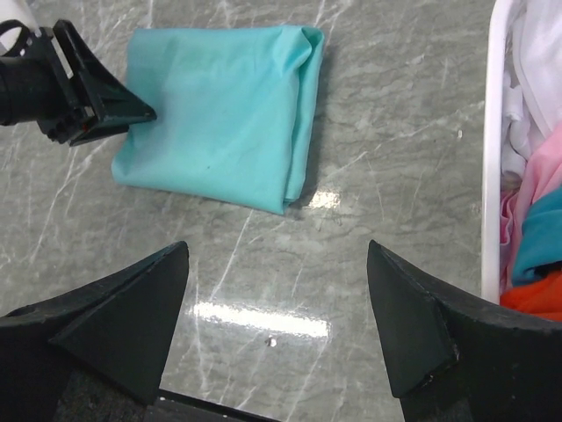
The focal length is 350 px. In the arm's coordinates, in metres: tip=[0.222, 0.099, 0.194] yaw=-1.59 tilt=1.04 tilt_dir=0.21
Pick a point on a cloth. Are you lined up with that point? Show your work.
Cloth: pixel (231, 92)
Where the gripper would land if lowered straight down: (356, 252)
Offset right in the picture: about -0.122 m
Offset up in the picture: about 0.165 m
Picture right, in the arm's axes = (cos(yaw), sin(yaw)) = (cos(-1.59), sin(-1.59)) = (-0.019, -1.000)
Picture up, in the arm's axes = (-sin(yaw), cos(yaw)) = (1.000, -0.019)
Move = offset right * picture right + offset up * picture up = -0.122 * (-0.019, -1.000) + 0.165 * (1.000, -0.019) = (0.167, 0.119) m
Goal = tip + move = (0.222, 0.099) + (0.167, 0.119) = (0.389, 0.218) m
Length of the move = sqrt(0.167^2 + 0.119^2) = 0.205 m
Lined up (within 0.02 m)? 0.205 >= 0.02, so no
